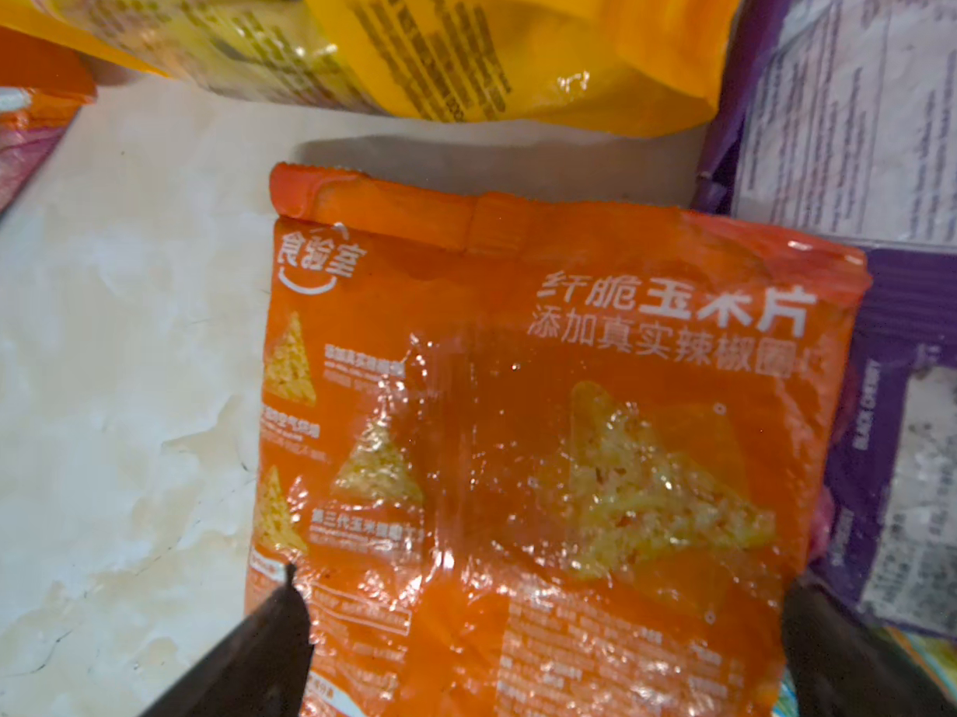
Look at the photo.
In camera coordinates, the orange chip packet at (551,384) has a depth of 4 inches.
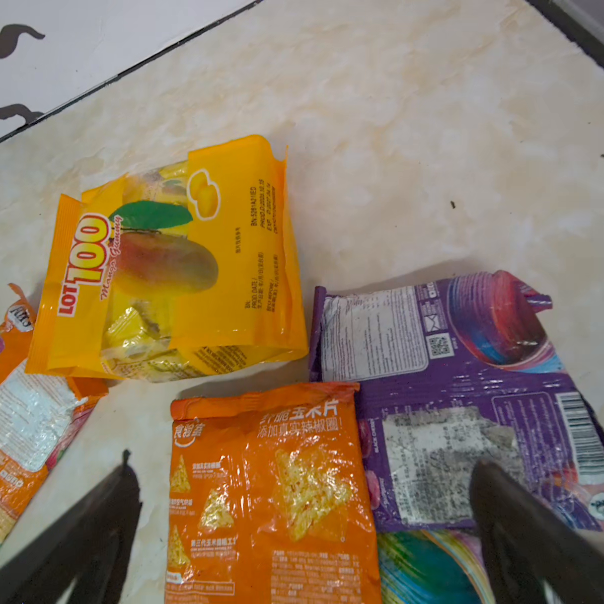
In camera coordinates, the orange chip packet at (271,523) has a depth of 7 inches.
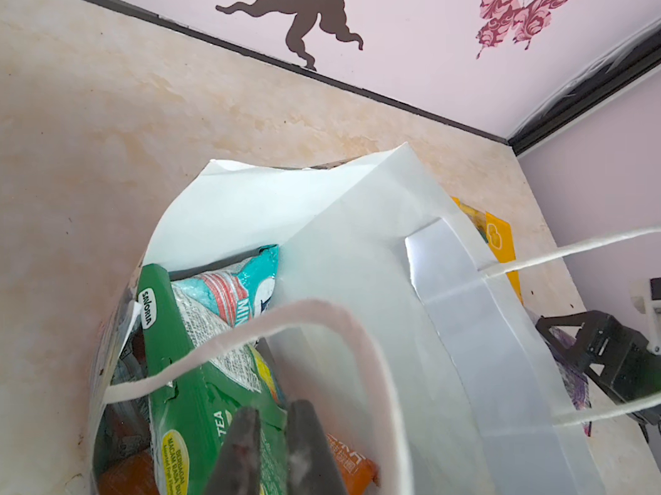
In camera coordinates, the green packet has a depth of 7 inches.
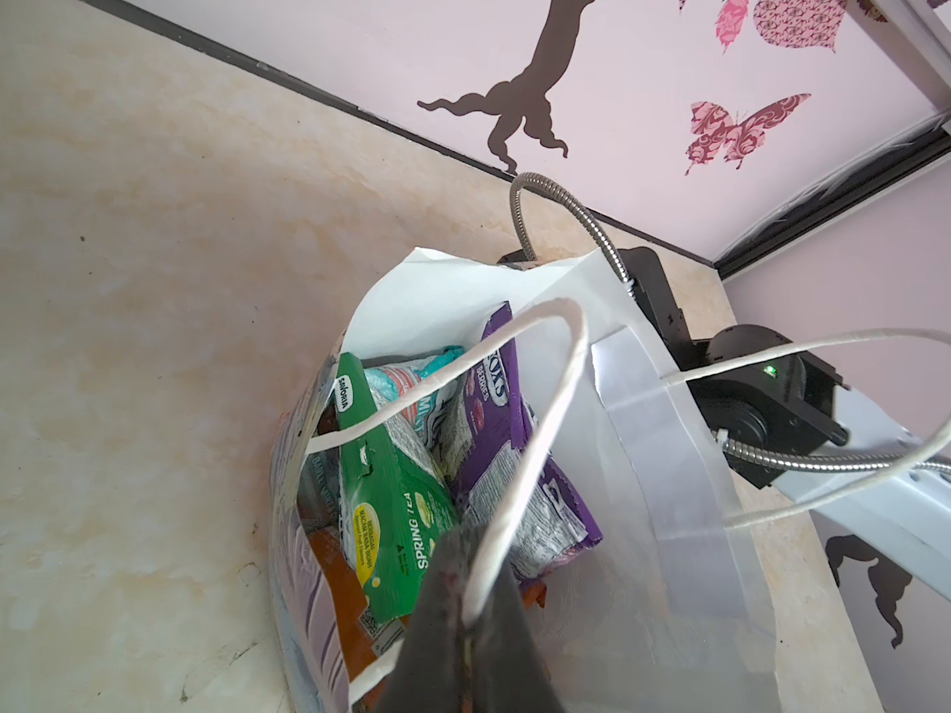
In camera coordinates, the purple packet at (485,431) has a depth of 11 inches.
